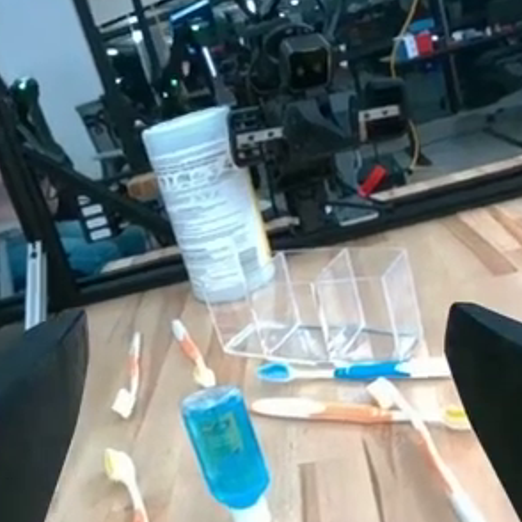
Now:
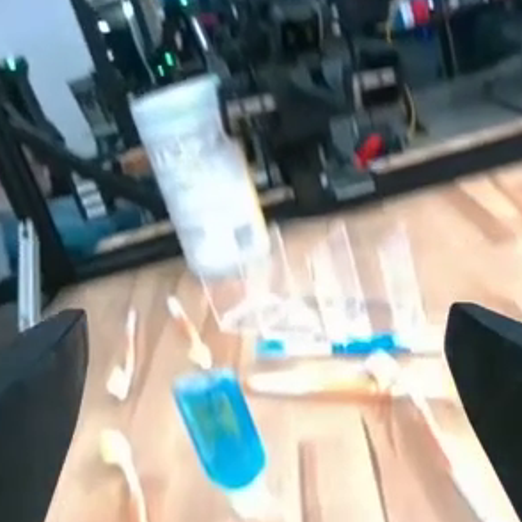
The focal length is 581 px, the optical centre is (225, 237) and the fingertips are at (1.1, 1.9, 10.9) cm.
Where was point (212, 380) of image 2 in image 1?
[217, 397]
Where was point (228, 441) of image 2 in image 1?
[232, 458]
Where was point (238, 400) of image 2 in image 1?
[243, 417]
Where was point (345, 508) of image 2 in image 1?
out of view
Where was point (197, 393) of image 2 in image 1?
[203, 409]
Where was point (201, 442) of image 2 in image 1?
[206, 459]
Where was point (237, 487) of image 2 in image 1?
[240, 505]
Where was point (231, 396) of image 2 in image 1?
[236, 412]
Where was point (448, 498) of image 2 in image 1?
[447, 520]
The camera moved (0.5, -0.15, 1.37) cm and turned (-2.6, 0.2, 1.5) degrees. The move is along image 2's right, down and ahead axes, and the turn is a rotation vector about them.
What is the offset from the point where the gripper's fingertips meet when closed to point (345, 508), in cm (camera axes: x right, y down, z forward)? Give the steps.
Match in image 1: out of view, so can't triangulate
Depth ≈ 31.0 cm
Right of the camera = (x - centre x) × depth / focal length = (345 - 225) × 31.0 / 581 = 6.4 cm
Down from the camera = (y - centre y) × depth / focal length = (508 - 237) × 31.0 / 581 = 14.5 cm
From the fingertips = (right, down, depth) - fingertips = (6.4, 14.5, 31.0) - (1.1, 1.9, 10.9) = (5.3, 12.6, 20.1) cm
Between the fingers? no
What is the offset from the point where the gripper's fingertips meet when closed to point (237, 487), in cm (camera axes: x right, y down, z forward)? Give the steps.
Match in image 1: (240, 505)
Lens distortion: small, but the parallax is too slight for a reliable depth
Depth ≈ 32.0 cm
Right of the camera = (x - centre x) × depth / focal length = (237 - 225) × 32.0 / 581 = 0.7 cm
Down from the camera = (y - centre y) × depth / focal length = (487 - 237) × 32.0 / 581 = 13.8 cm
From the fingertips = (right, down, depth) - fingertips = (0.7, 13.8, 32.0) - (1.1, 1.9, 10.9) = (-0.4, 11.9, 21.1) cm
Between the fingers? no
